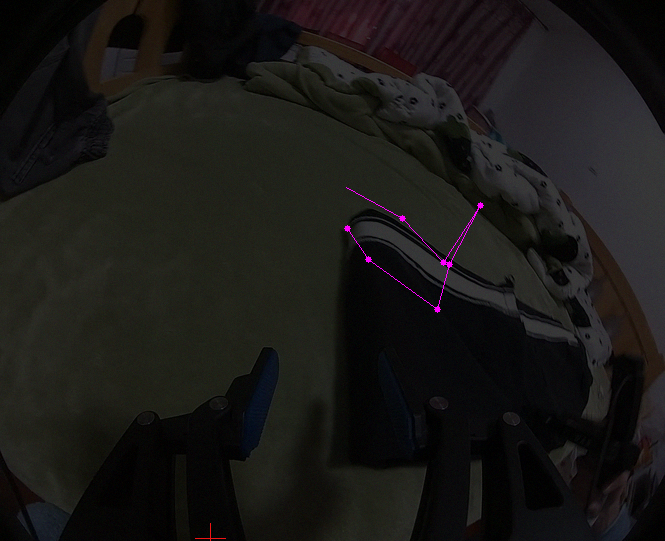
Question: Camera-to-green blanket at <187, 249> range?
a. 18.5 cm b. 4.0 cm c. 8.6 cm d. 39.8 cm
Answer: a. 18.5 cm

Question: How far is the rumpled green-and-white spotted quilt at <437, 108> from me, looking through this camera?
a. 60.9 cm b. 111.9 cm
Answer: a. 60.9 cm

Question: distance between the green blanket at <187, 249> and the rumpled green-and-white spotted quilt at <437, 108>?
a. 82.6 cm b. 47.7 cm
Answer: a. 82.6 cm

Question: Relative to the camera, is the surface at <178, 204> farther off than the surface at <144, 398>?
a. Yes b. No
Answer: a. Yes

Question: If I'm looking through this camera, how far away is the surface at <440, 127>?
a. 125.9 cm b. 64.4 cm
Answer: b. 64.4 cm

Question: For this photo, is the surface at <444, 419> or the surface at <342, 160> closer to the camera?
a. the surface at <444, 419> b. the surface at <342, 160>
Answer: a. the surface at <444, 419>

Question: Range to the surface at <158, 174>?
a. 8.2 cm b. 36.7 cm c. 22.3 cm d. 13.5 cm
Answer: c. 22.3 cm

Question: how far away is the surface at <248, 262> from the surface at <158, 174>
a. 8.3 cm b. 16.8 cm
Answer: b. 16.8 cm

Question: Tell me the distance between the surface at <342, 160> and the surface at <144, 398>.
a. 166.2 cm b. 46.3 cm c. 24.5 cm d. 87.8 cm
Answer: b. 46.3 cm

